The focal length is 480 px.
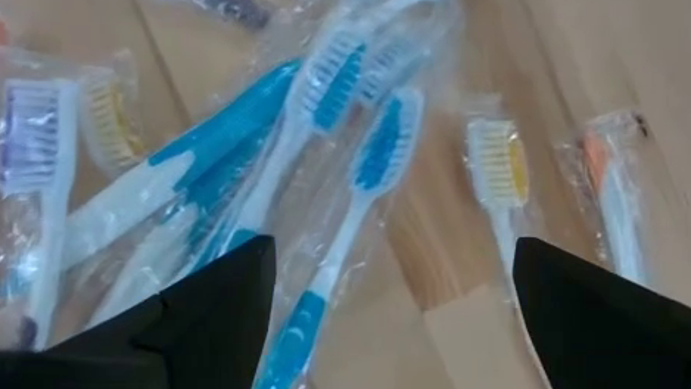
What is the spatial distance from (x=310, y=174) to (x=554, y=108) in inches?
3.55

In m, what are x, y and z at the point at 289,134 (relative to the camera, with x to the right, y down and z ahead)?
(-0.016, -0.017, 0.134)

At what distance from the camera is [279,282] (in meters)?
0.156

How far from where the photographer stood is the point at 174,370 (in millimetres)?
61

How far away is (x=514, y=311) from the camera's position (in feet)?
0.560

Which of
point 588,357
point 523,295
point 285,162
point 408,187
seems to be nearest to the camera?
point 588,357

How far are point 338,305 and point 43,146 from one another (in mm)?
101

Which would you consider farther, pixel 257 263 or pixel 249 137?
pixel 249 137

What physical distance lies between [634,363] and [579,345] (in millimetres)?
13

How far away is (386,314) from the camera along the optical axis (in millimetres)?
167

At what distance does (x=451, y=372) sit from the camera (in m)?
0.171

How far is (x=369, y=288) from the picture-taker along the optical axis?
0.166 metres

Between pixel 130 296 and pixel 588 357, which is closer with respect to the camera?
pixel 588 357

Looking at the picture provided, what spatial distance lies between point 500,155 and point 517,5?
53 millimetres

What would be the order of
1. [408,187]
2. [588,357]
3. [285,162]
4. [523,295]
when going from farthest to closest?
[408,187] > [285,162] > [523,295] > [588,357]

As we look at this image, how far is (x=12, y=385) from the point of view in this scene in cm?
3.7

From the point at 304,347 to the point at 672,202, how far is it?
143mm

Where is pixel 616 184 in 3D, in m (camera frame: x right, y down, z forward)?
(0.098, -0.004, 0.170)

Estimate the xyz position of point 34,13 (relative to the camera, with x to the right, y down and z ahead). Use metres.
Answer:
(-0.098, -0.057, 0.148)

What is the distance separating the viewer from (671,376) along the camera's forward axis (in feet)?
0.203

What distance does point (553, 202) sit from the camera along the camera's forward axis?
16.9 cm

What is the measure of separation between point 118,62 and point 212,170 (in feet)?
0.162

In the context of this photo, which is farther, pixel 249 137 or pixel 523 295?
pixel 249 137
